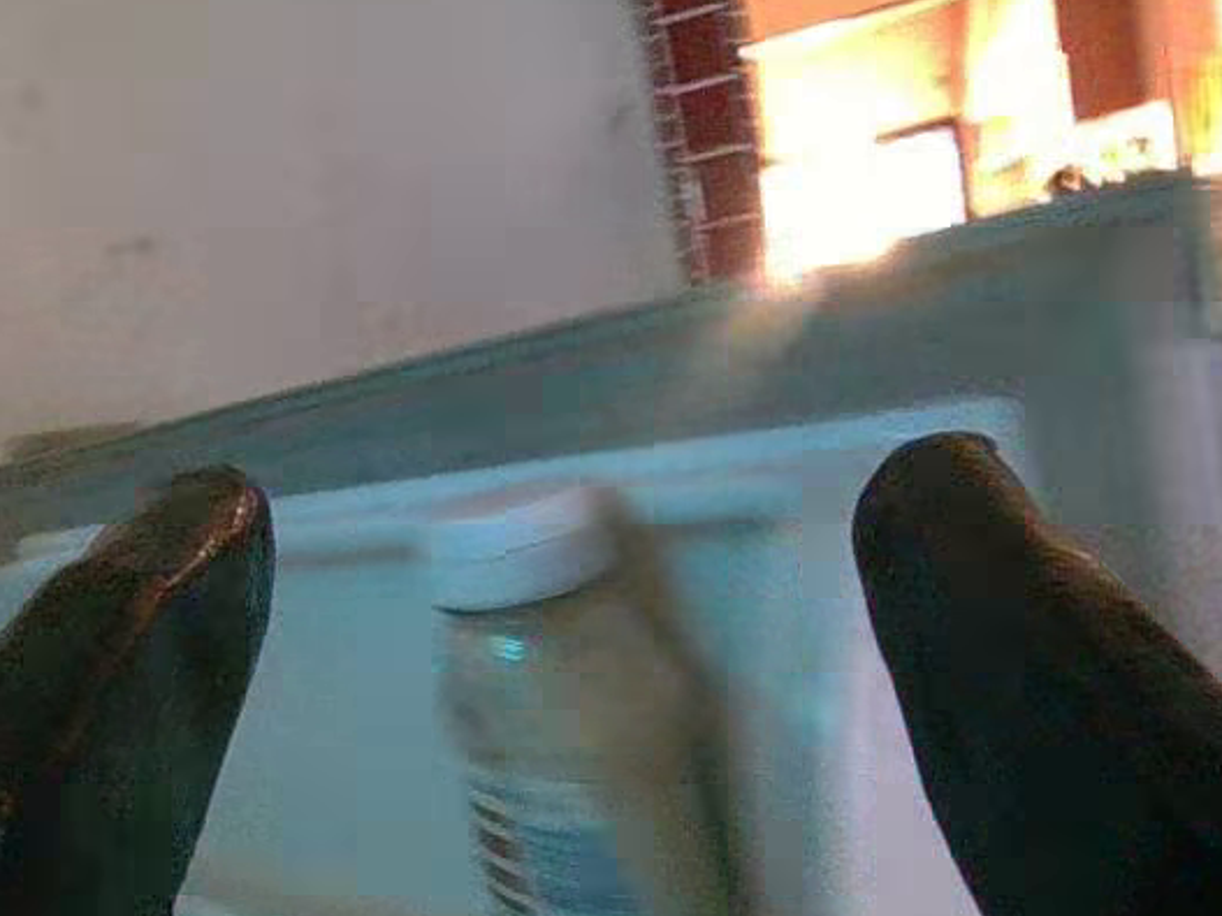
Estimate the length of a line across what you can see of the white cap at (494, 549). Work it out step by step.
Actual span: about 3.4 cm
Opposite edges: (429, 563), (608, 527)
Span in the image = sqrt((608 - 429)^2 + (563 - 527)^2) = 183 px
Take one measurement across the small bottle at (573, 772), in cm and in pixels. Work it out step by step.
Actual span: about 4.4 cm
Opposite edges: (470, 798), (702, 741)
Span in the image = sqrt((702 - 470)^2 + (798 - 741)^2) = 239 px
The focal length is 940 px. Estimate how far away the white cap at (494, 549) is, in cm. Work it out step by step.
Depth = focal length * actual span / span in the image = 940 * 3.4 / 183 = 17.5 cm
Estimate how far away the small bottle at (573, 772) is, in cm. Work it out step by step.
Depth = focal length * actual span / span in the image = 940 * 4.4 / 239 = 17.3 cm
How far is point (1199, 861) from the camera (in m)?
0.06
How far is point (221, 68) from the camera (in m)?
0.82
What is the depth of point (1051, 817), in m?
0.07
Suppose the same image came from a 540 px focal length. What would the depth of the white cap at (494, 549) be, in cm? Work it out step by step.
Depth = focal length * actual span / span in the image = 540 * 3.4 / 183 = 10.0 cm
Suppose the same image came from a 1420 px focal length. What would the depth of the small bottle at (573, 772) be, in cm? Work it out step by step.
Depth = focal length * actual span / span in the image = 1420 * 4.4 / 239 = 26.1 cm
